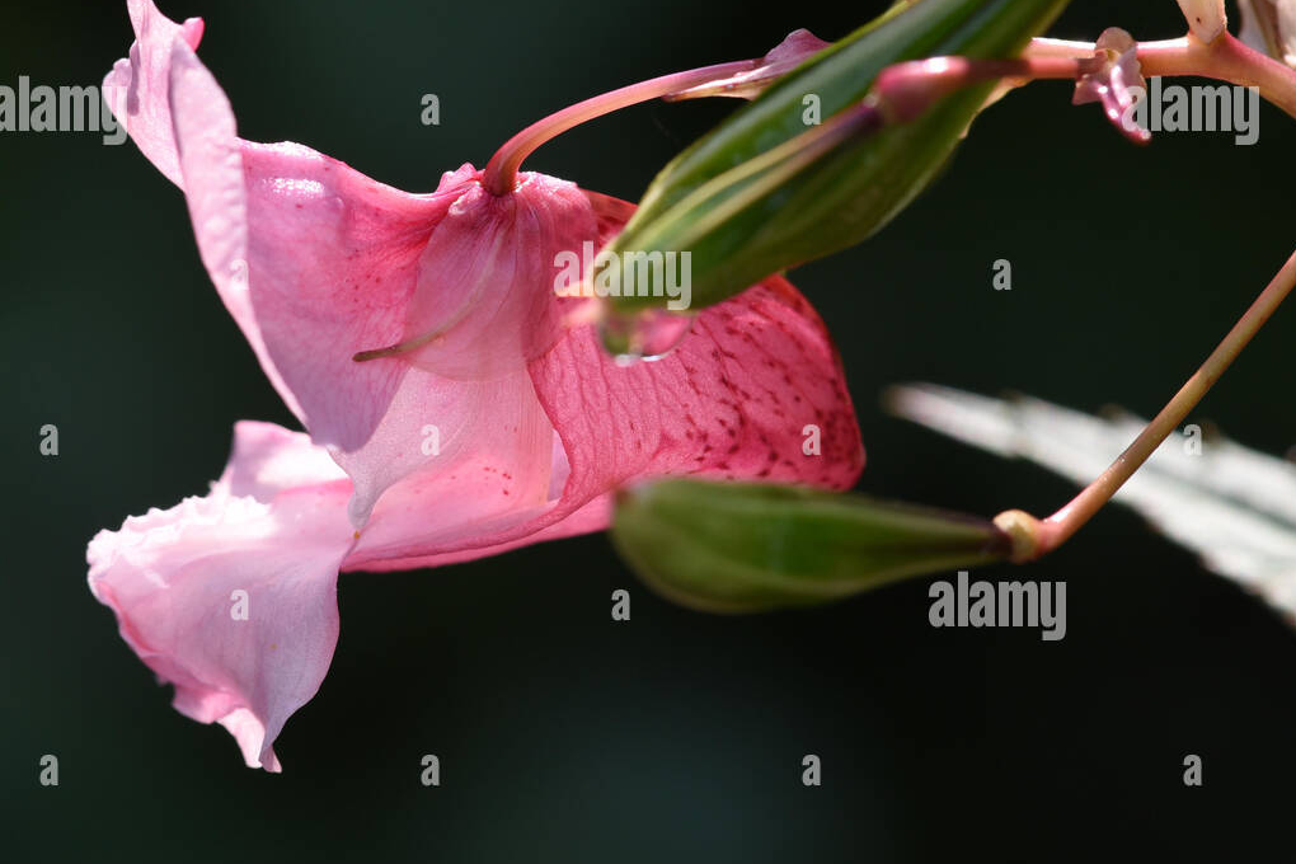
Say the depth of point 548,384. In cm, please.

~12.4 cm.

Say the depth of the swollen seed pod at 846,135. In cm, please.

~9.3 cm.

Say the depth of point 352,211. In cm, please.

~12.0 cm.

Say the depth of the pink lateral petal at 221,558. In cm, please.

~12.8 cm.

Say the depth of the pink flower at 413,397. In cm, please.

~12.2 cm.

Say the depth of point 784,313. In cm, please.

~13.1 cm.

